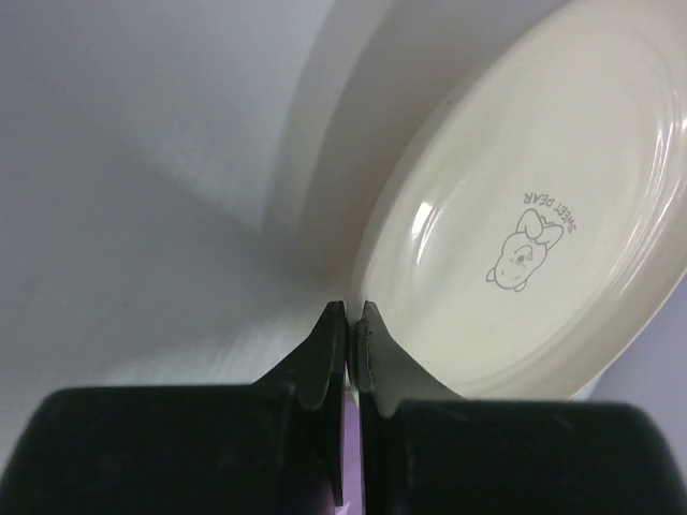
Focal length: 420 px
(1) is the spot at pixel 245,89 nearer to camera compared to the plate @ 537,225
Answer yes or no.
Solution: yes
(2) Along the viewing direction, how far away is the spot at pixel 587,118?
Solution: 16.9cm
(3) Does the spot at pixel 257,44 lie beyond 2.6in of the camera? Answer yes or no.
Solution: yes
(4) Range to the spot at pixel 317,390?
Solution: 7.5cm
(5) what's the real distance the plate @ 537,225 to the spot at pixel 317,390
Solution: 14.8cm
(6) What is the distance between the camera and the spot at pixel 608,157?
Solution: 18.7cm
